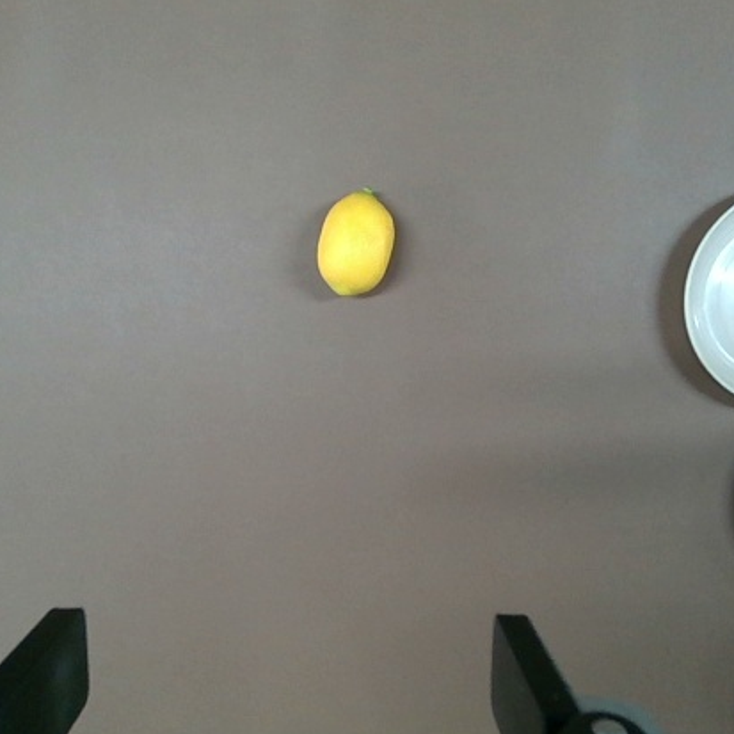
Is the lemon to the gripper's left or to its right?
right
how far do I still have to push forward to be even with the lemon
41.5 cm
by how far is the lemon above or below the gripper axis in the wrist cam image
up: 15.3 cm
